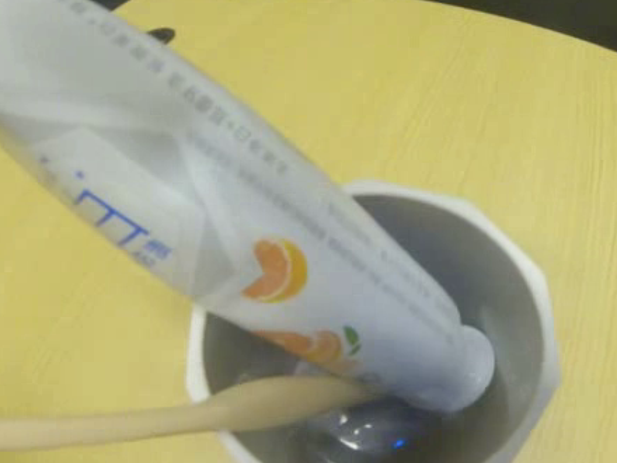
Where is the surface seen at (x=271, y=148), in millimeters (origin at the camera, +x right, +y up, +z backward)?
(-6, 14, -65)

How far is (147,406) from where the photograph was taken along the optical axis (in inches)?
6.99

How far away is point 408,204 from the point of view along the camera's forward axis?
0.097 metres

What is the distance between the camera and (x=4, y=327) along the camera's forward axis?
207mm

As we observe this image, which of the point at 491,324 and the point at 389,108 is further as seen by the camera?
the point at 389,108

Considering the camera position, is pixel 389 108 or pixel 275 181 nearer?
pixel 275 181

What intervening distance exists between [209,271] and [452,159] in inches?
8.31

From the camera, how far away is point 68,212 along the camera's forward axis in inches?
9.88

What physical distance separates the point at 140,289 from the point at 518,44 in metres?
0.347

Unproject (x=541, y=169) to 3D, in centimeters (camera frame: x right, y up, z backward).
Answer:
(13.3, 4.5, -23.5)

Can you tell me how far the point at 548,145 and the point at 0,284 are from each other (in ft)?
1.140

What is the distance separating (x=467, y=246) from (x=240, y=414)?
63 mm

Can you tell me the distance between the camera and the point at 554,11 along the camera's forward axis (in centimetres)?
37.8

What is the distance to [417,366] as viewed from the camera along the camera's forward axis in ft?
0.277

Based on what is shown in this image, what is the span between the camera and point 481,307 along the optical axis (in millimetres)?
102

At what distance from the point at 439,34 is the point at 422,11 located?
5.1cm

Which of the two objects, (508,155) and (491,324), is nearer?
(491,324)

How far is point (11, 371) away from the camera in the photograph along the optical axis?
0.632 feet

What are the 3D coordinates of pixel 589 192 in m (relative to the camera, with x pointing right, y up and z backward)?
(0.158, 0.031, -0.221)

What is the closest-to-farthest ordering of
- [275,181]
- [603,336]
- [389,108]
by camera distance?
[275,181]
[603,336]
[389,108]

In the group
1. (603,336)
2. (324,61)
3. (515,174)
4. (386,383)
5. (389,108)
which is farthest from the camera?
(324,61)

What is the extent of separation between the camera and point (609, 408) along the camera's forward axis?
0.491 feet

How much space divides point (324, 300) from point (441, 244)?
4.5 centimetres
